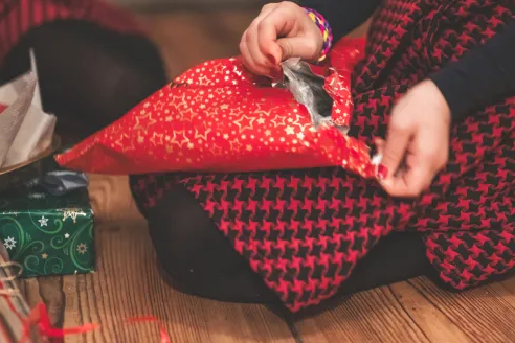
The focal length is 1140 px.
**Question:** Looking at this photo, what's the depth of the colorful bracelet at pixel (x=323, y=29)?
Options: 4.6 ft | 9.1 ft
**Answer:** 4.6 ft

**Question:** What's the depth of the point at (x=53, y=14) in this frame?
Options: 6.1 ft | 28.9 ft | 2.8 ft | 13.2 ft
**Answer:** 6.1 ft

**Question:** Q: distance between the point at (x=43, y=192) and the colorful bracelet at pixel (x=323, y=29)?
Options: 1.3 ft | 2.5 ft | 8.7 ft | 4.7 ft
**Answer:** 1.3 ft

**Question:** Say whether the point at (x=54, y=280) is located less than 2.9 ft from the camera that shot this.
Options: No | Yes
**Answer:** No

